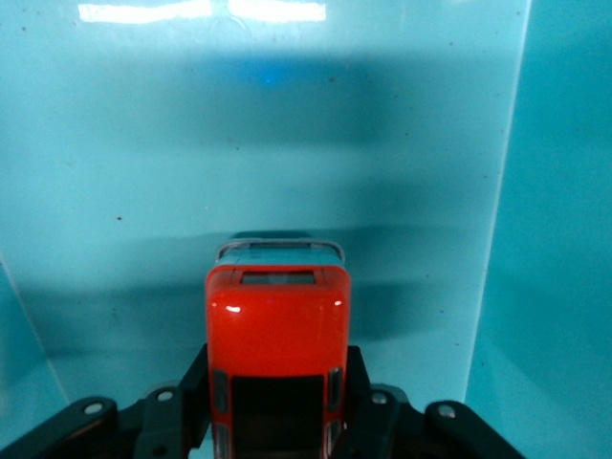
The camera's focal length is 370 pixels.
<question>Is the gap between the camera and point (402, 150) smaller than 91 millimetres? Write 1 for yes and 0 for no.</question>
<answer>0</answer>
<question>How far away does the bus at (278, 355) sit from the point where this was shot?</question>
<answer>116 millimetres</answer>
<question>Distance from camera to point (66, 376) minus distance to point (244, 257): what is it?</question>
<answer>47 millimetres</answer>
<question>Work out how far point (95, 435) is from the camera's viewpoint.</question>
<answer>100 millimetres</answer>
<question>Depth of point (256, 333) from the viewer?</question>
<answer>114 millimetres</answer>
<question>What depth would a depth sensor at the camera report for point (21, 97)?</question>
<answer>133 millimetres</answer>
